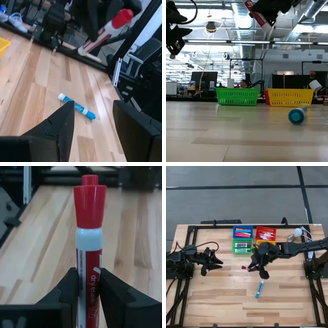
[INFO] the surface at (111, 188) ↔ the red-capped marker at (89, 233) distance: 470 millimeters.
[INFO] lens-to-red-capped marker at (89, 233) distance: 83 millimeters.
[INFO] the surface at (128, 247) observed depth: 365 millimeters.
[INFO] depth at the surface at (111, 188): 501 millimeters.
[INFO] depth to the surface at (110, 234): 393 millimeters.
